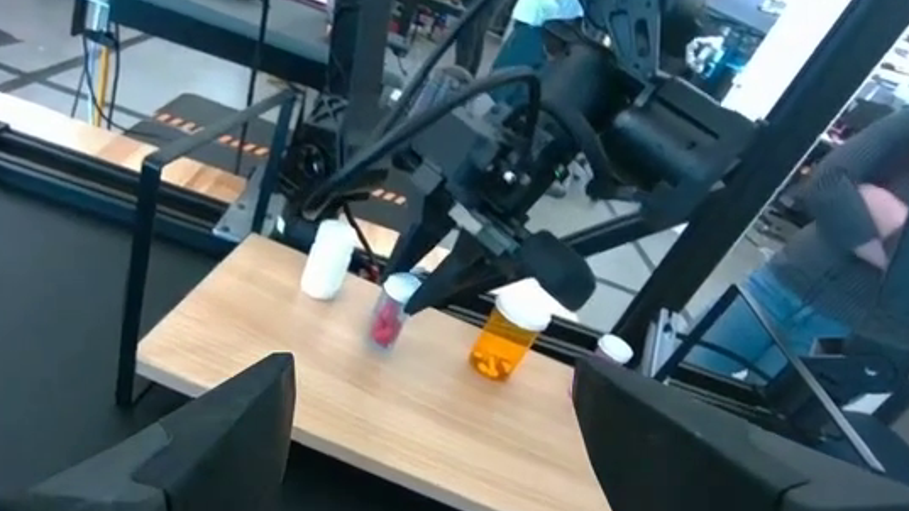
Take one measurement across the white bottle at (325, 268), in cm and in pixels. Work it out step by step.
Real size ≈ 6.7 cm
Edge pixels: (315, 298), (342, 222)
Size in the image = sqrt((342 - 315)^2 + (298 - 222)^2) = 81 px
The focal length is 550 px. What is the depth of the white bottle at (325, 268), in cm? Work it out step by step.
Distance from the camera = focal length * real size / size in the image = 550 * 6.7 / 81 = 45.5 cm
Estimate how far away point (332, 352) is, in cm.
41.1
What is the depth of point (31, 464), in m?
0.31
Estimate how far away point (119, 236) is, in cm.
50.2
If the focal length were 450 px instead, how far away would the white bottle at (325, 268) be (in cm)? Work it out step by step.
Distance from the camera = focal length * real size / size in the image = 450 * 6.7 / 81 = 37.2 cm
